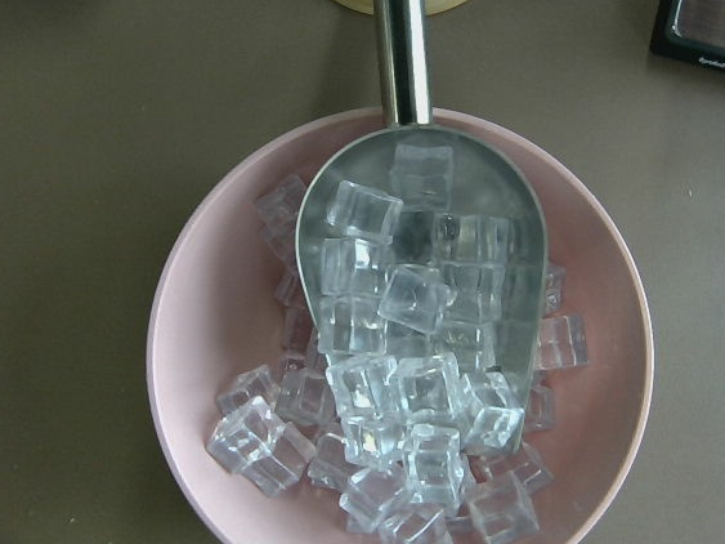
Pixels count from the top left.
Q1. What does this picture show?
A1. A metal scoop rests on clear ice-like cubes in a round pink bowl on a grey-brown surface.

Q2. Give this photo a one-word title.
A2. Ice

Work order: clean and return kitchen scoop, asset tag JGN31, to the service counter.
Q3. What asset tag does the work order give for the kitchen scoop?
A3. JGN31

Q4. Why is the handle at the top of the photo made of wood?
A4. It isn't; it's shiny metal.

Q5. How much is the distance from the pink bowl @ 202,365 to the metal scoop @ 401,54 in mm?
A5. 156

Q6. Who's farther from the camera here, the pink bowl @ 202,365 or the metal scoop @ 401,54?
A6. pink bowl

